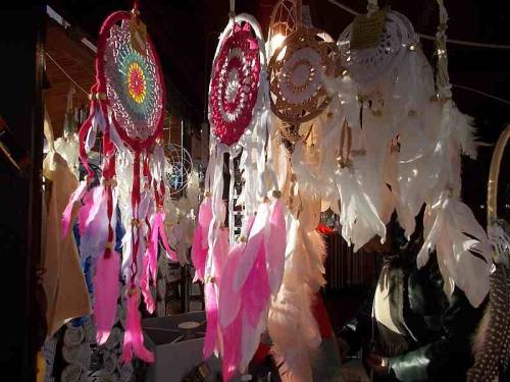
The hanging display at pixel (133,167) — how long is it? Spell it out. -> fifty centimetres
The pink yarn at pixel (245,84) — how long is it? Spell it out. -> eighteen centimetres
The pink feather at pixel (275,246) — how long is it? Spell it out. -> thirteen centimetres
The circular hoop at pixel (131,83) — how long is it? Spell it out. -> twenty centimetres
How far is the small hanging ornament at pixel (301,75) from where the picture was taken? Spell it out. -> ninety-three centimetres
